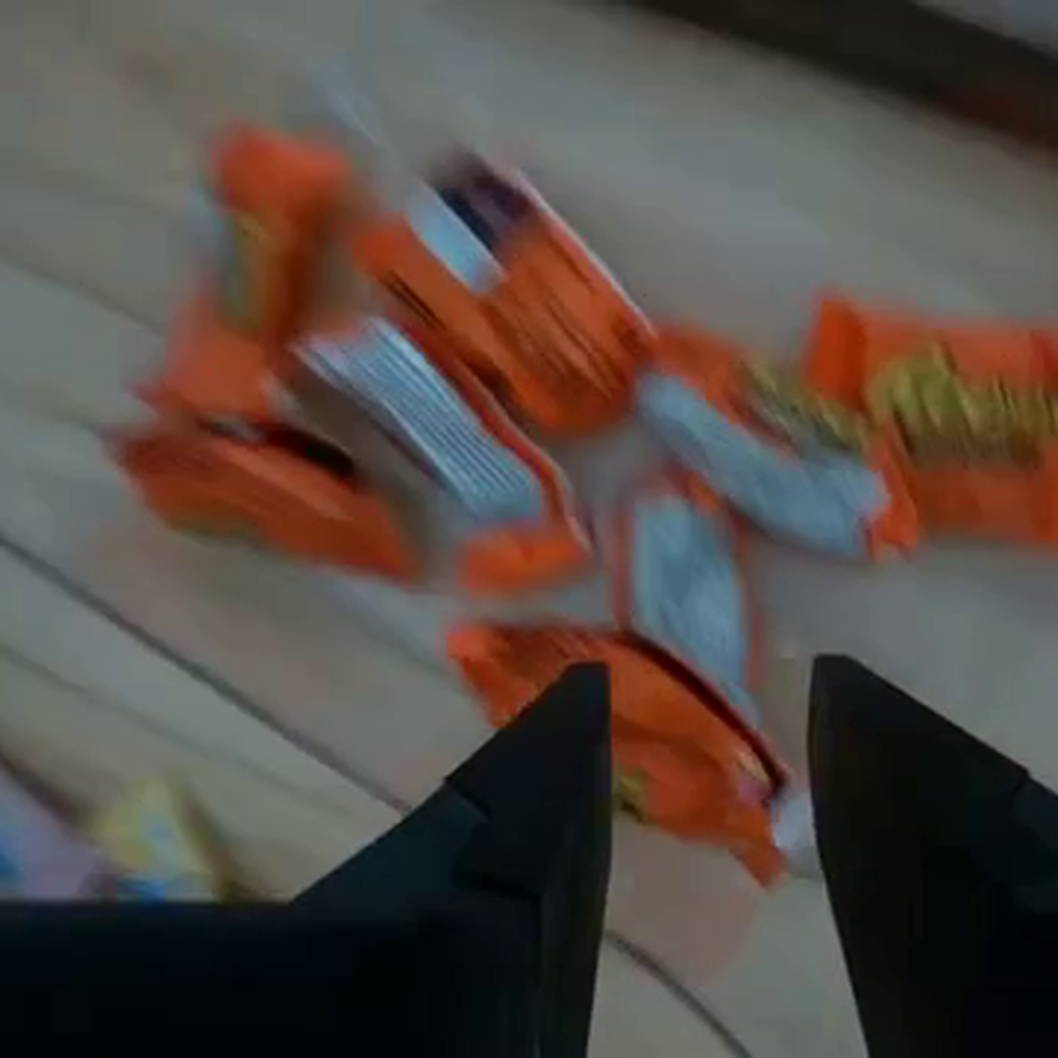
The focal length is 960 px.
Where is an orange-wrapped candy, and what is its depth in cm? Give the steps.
Location: (1035, 415)
Edge pixels: (992, 534), (1006, 323)
Size in the image = √((1006 − 992)² + (534 − 323)²) = 211 px
Real size ≈ 4.7 cm
Depth = focal length × real size ÷ size in the image = 960 × 4.7 ÷ 211 = 21.4 cm
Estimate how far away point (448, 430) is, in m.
0.213
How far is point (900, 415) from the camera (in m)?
0.207
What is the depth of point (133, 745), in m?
0.243
